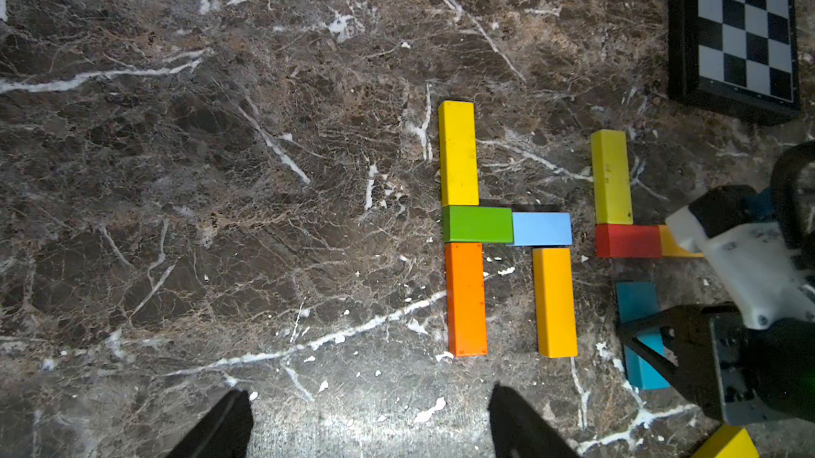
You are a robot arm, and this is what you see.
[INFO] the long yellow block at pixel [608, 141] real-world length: 8.9 cm
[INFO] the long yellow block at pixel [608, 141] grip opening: 3.3 cm
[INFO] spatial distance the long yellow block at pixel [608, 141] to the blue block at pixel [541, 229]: 11.8 cm
